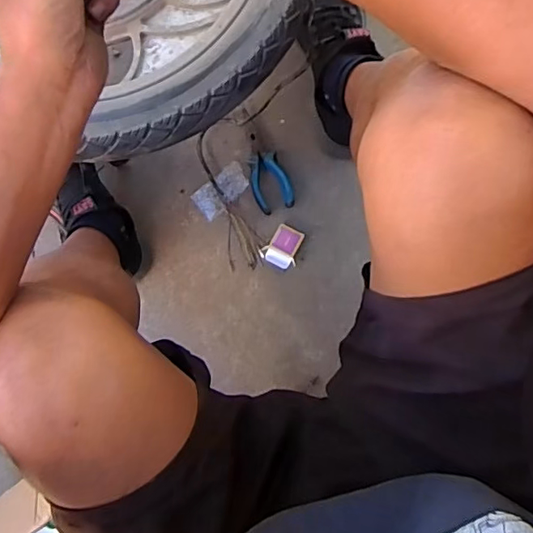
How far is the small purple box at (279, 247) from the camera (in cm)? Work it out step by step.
Edge pixels: (292, 227), (273, 266)
Actual span ≈ 6.4 cm
Span in the image = √((292 − 273)² + (266 − 227)²) = 43 px
Focal length ≈ 520 px
Distance = focal length × actual span / span in the image = 520 × 6.4 / 43 = 77.4 cm
